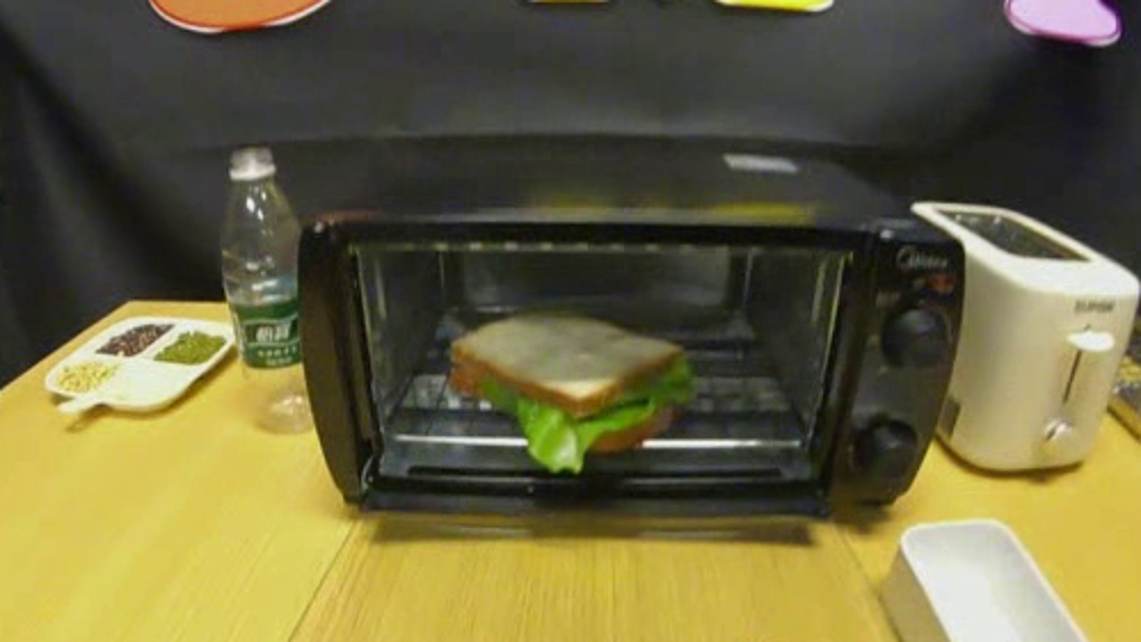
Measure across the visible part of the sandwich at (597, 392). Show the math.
Actual size ≈ 13.1 cm
Endpoints: (467, 392), (691, 392)
Size in the image = 691 - 467 = 224 px
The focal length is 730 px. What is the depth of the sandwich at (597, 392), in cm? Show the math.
Depth = focal length · actual size / size in the image = 730 · 13.1 / 224 = 42.7 cm
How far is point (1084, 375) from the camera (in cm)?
37.9
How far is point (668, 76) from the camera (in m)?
0.687
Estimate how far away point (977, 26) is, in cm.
63.9
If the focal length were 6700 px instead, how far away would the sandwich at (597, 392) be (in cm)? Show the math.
Depth = focal length · actual size / size in the image = 6700 · 13.1 / 224 = 391.8 cm
